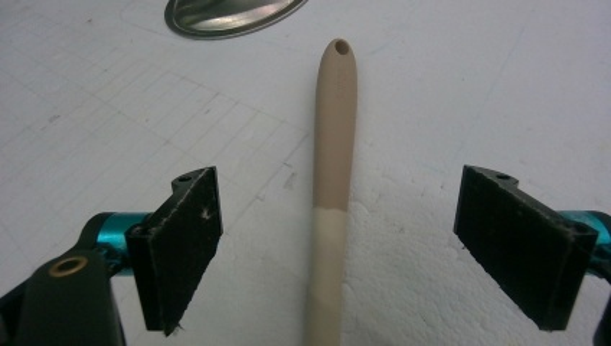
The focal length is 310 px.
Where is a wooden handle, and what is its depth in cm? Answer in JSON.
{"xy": [336, 88], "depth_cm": 17.8}
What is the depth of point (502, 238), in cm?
7.8
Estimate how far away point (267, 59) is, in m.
0.227
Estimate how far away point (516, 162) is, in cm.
14.8
